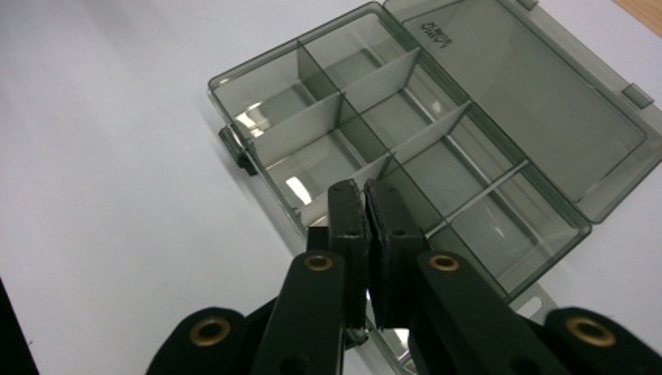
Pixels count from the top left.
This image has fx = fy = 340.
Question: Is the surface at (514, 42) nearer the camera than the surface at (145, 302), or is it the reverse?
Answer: the surface at (145, 302)

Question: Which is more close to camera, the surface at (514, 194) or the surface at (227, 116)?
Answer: the surface at (227, 116)

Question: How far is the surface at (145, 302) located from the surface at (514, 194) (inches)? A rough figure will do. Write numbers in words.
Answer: nine inches

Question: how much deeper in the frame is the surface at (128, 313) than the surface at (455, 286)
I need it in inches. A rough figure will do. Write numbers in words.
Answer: five inches

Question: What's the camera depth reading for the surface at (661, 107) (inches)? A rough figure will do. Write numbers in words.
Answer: ten inches

